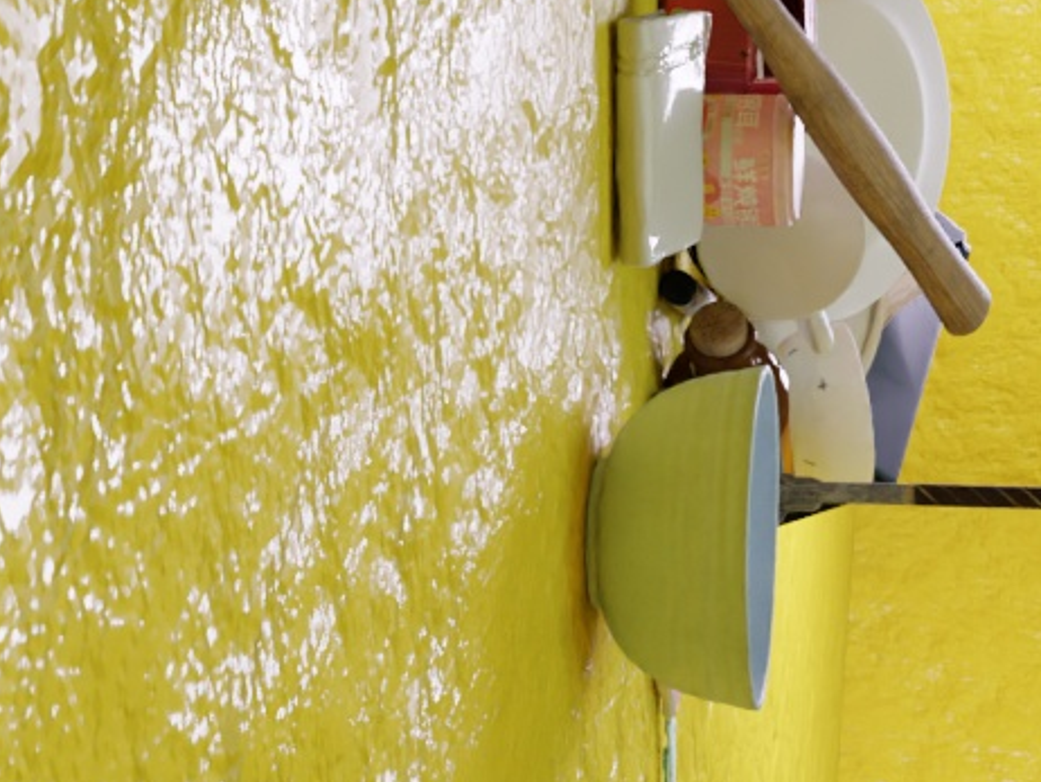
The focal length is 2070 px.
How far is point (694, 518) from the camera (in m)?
0.865
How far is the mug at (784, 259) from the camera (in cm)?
113.5
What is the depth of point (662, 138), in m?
0.943
